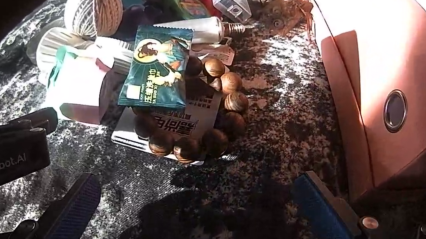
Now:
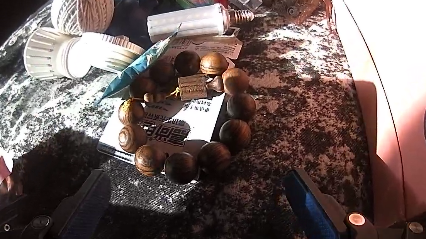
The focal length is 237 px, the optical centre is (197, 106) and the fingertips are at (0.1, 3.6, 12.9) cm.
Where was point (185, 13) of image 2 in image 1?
[186, 24]
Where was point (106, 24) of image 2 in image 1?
[115, 29]
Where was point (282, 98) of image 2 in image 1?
[270, 97]
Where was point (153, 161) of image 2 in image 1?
[165, 146]
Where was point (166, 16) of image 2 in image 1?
[170, 26]
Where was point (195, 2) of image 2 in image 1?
[192, 13]
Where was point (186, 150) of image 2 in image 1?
[192, 138]
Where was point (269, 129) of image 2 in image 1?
[260, 121]
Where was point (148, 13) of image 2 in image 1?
[152, 21]
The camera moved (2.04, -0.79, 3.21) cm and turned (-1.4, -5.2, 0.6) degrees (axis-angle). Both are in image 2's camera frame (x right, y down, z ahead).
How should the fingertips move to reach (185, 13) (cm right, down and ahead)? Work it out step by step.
Same point in image 1: (186, 24)
Lens distortion: small
Without the rotation = (186, 24) rotated by (1.4, 5.2, -0.6) degrees = (207, 17)
Disparity in x = 207 − 185 = 22 px
Pixels from centre = 207 − 197 = 10 px
Depth = (focal length × move right − pixels from centre × move ahead) / disparity = (237 × 2.04 − 10 × 3.21) / 22 = (483.48 − 32.1) / 22 = 451.38 / 22 = 20.5 cm
Right of the camera ≈ -1.1 cm
Down from the camera ≈ -8.5 cm
From the fingertips = (right, down, depth) − fingertips = (-1.1, -8.5, 20.5) − (0.1, 3.6, 12.9) = (-1.2, -12.1, 7.6) cm
Is that point where the fingertips would close? no
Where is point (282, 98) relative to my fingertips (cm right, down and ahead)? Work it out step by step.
Same point in image 1: (270, 97)
Lens distortion: too large to triangulate
Depth ≈ 16.7 cm
Right of the camera ≈ 6.3 cm
Down from the camera ≈ -0.6 cm
From the fingertips = (right, down, depth) − fingertips = (6.3, -0.6, 16.7) − (0.1, 3.6, 12.9) = (6.2, -4.2, 3.8) cm
Is that point where the fingertips would close? no
